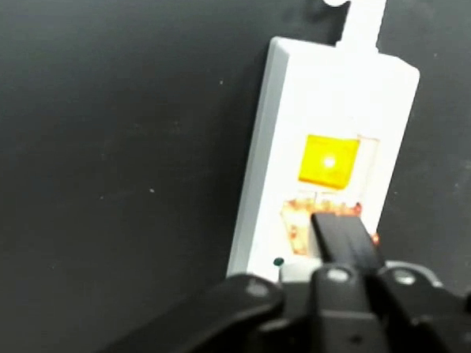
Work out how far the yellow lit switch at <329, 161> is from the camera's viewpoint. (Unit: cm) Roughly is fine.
23 cm
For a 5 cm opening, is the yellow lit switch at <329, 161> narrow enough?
yes
